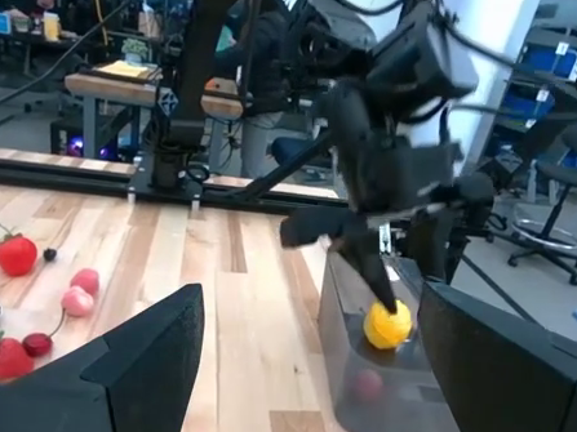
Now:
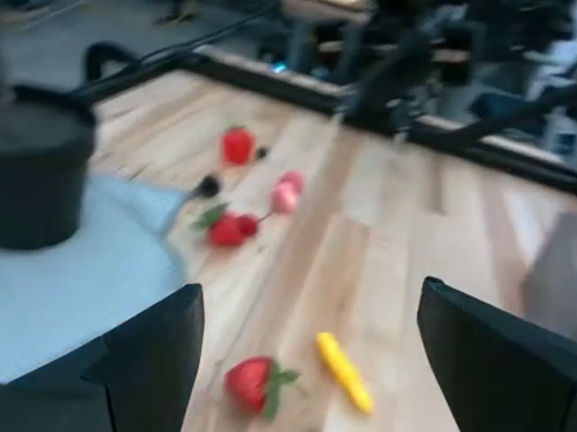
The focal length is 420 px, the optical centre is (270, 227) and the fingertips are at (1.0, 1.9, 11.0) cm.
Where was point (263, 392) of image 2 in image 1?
out of view
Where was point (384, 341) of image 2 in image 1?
[204, 420]
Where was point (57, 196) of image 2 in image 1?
out of view
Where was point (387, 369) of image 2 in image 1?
out of view
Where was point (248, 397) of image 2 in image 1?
out of view
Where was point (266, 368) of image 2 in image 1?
out of view
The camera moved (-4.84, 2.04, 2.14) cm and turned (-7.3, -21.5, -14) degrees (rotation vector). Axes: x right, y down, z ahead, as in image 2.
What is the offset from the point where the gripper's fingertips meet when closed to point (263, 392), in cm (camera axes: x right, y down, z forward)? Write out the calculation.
In image 1: out of view, so can't triangulate
Estimated depth ~ 25.1 cm
Right of the camera = (x - centre x) * depth / focal length = (263 - 270) * 25.1 / 420 = -0.4 cm
Down from the camera = (y - centre y) * depth / focal length = (392 - 227) * 25.1 / 420 = 9.9 cm
Offset = (right, down, depth) - fingertips = (-0.4, 9.9, 25.1) - (1.0, 1.9, 11.0) = (-1.4, 8.0, 14.1) cm
Is that point where the fingertips would close? no
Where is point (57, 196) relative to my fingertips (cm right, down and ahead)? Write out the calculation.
In image 1: out of view, so can't triangulate
Estimated depth ~ 30.5 cm
Right of the camera = (x - centre x) * depth / focal length = (57 - 270) * 30.5 / 420 = -15.5 cm
Down from the camera = (y - centre y) * depth / focal length = (196 - 227) * 30.5 / 420 = -2.3 cm
Offset = (right, down, depth) - fingertips = (-15.5, -2.3, 30.5) - (1.0, 1.9, 11.0) = (-16.5, -4.2, 19.5) cm
Is that point where the fingertips would close? no
